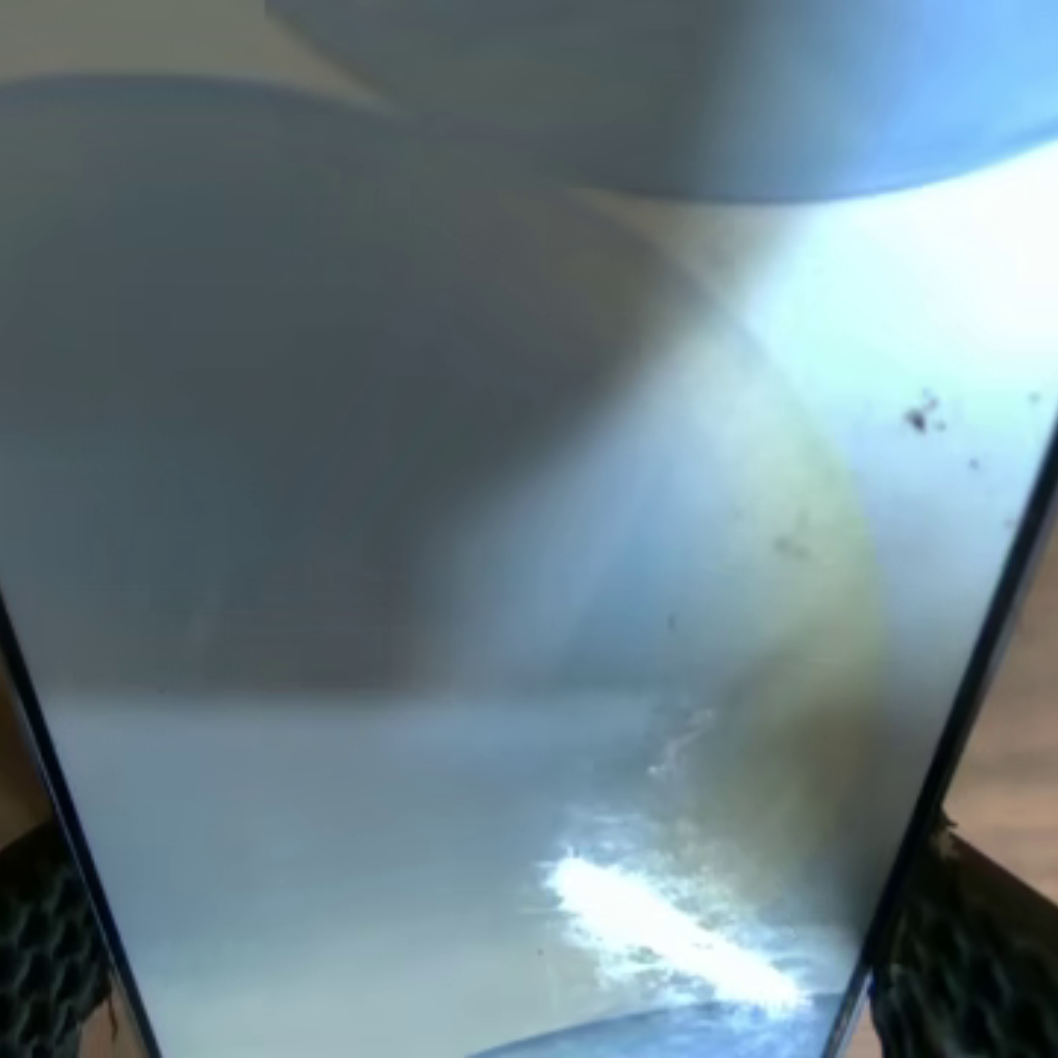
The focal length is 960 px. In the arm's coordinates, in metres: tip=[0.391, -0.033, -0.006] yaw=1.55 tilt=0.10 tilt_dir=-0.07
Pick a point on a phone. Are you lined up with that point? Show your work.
Phone: pixel (501, 342)
Where the gripper would land: (444, 869)
Error right in the picture ≈ 0.004 m
Error up in the picture ≈ 0.056 m
Picture right, in the arm's axes = (cos(yaw), sin(yaw)) = (cos(1.55), sin(1.55)) = (0.021, 1.000)
Picture up, in the arm's axes = (-sin(yaw), cos(yaw)) = (-1.000, 0.021)
Move = error right × picture right + error up × picture up = 0.004 × (0.021, 1.000) + 0.056 × (-1.000, 0.021) = (-0.056, 0.005) m
Goal = tip + move = (0.391, -0.033) + (-0.056, 0.005) = (0.335, -0.028) m
Distance to move = √((-0.056)² + 0.005²) = 0.056 m
Lined up (within 0.02 m)? 0.056 ≥ 0.02, so no
